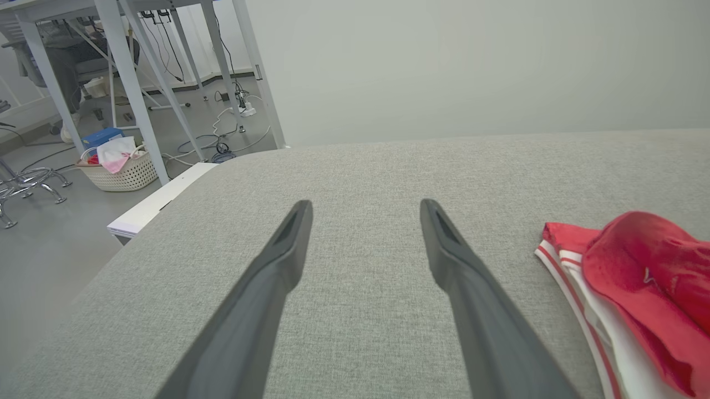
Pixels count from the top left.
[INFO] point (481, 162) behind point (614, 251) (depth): 0.164 m.
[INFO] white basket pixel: (119, 169)
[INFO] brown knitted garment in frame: NO.
